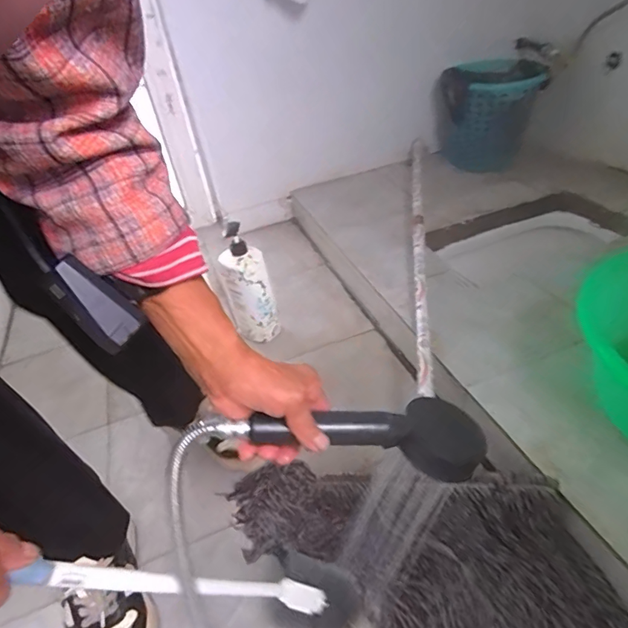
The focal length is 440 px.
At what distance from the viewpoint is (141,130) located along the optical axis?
29.3 centimetres

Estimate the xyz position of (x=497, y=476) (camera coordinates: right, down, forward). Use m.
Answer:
(0.239, 0.210, 0.567)

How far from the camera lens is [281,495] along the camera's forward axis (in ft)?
2.299

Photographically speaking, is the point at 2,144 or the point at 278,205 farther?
the point at 278,205

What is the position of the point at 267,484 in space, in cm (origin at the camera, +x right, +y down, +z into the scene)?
(-7.7, 28.1, 72.9)

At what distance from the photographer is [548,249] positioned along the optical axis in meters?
1.199

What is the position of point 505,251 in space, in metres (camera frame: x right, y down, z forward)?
(0.521, -0.170, 1.188)

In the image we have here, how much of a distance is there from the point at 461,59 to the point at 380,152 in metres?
0.392

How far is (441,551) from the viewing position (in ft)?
1.978

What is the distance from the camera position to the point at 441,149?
150.9cm

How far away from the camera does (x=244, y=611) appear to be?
0.597 metres

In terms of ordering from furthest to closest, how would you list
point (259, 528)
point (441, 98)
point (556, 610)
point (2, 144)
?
point (441, 98) > point (259, 528) > point (556, 610) > point (2, 144)

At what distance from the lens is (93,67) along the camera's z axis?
24.1cm

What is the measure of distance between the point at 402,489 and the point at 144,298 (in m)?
0.454

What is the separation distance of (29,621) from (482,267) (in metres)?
1.041

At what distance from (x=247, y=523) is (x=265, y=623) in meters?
0.138

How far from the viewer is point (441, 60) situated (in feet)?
4.763

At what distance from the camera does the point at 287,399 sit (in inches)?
14.40

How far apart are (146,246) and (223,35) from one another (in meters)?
1.604

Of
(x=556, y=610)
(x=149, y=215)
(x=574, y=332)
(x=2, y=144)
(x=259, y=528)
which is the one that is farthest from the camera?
(x=574, y=332)

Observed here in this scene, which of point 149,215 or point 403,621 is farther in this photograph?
point 403,621

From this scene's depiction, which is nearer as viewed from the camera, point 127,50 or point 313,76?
point 127,50

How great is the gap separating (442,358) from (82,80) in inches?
26.89
